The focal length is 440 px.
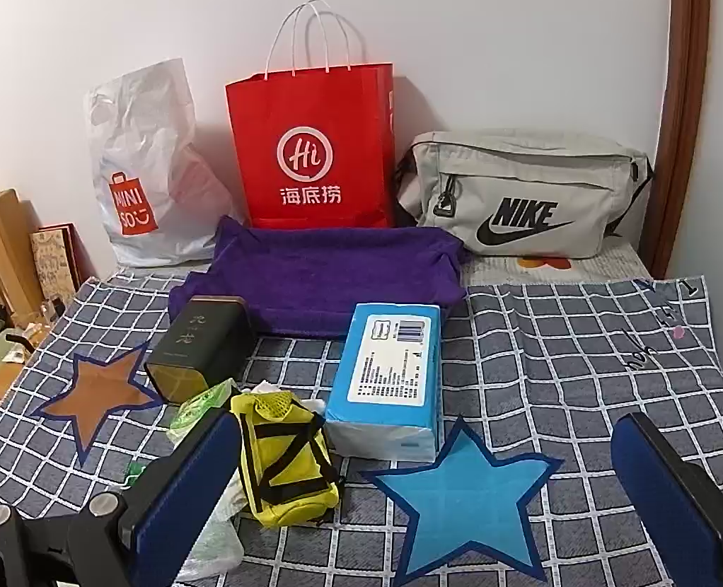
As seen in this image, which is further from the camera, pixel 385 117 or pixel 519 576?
pixel 385 117

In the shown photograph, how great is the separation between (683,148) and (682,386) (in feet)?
1.50

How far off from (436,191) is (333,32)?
0.31m

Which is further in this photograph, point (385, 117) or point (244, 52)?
point (244, 52)

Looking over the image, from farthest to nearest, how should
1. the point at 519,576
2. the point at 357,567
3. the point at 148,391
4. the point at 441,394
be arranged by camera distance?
the point at 148,391, the point at 441,394, the point at 357,567, the point at 519,576

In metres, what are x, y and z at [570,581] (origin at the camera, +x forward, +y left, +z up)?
(0.241, -0.144, -0.215)

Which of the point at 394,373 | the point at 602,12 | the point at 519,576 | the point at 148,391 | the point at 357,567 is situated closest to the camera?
the point at 519,576

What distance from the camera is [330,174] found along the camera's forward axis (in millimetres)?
621

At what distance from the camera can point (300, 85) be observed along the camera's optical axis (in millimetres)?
554

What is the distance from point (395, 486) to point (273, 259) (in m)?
0.42

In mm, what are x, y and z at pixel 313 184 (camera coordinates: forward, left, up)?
(634, 74, 161)

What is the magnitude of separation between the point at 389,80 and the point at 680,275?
61.1 centimetres

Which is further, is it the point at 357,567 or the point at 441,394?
the point at 441,394

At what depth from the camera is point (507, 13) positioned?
0.55m

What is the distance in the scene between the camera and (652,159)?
63.4cm

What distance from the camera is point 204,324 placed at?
1.478 feet

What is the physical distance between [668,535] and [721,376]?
0.46 meters

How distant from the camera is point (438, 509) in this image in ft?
1.03

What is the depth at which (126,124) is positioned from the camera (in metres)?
0.53

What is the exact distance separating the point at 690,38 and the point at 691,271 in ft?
1.35

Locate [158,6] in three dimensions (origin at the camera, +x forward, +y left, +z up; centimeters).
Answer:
(59.9, 38.9, 50.6)

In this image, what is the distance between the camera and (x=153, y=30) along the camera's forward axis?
0.62 meters

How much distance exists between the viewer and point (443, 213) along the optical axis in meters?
0.62
